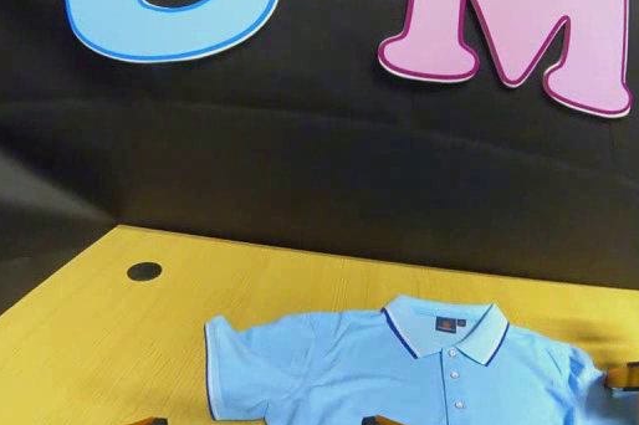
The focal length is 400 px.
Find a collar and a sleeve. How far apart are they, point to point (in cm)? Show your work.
Collar: pixel (478, 346), depth ≈ 44.1 cm
Sleeve: pixel (256, 358), depth ≈ 42.1 cm
Offset in the image plane ≈ 27.0 cm
Depth offset = 44.1 - 42.1 = 2.0 cm
Total distance = √(offset in the image plane² + depth offset²) = √(27.0² + 2.0²) = 27.1 cm
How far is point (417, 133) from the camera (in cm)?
44.6
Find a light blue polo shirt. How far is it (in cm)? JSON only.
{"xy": [428, 364], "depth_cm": 42.5}
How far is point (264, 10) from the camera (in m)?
0.373
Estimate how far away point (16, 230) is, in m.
0.591
